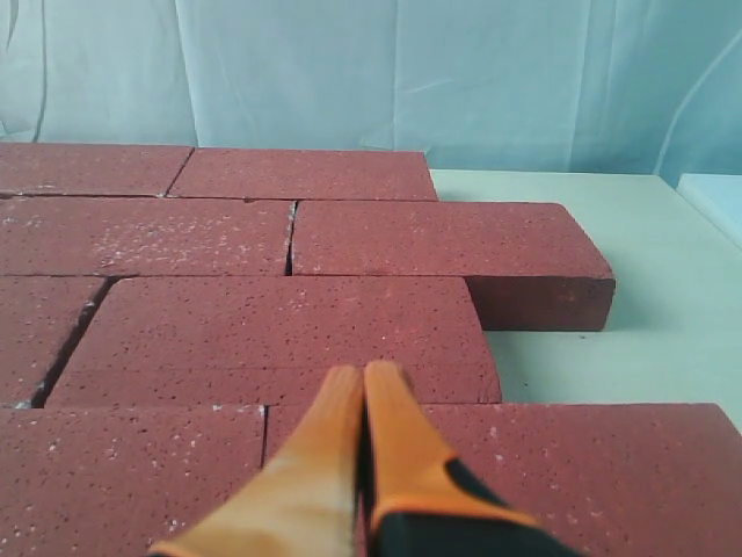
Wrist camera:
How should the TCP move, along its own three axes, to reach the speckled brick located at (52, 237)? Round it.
left: 0.23m; down: 0.07m; forward: 0.31m
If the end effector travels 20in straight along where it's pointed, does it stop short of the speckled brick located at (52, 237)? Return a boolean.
false
